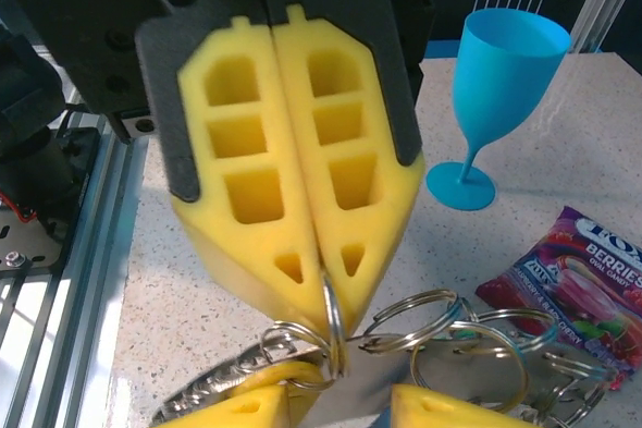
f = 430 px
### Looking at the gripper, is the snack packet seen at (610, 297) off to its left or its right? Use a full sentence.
From the hand's current position, the snack packet seen at (610, 297) is to the right.

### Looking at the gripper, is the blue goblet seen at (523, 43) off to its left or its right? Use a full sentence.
From the hand's current position, the blue goblet seen at (523, 43) is to the right.

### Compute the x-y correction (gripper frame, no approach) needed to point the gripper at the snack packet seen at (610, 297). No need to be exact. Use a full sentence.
To line the gripper up with the snack packet seen at (610, 297) in its own frame, it should move 9 in to the right and 5 in down.

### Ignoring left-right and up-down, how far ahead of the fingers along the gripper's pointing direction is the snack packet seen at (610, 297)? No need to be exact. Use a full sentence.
In the gripper's forward direction, the gap from the tips to the snack packet seen at (610, 297) measures 9 in.

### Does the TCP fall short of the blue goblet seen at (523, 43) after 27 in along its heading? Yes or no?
No

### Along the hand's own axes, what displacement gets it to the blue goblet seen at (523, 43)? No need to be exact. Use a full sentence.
The TCP reaches the blue goblet seen at (523, 43) after a tool-frame translation of 6 in to the right, 3 in up and 13 in forward.

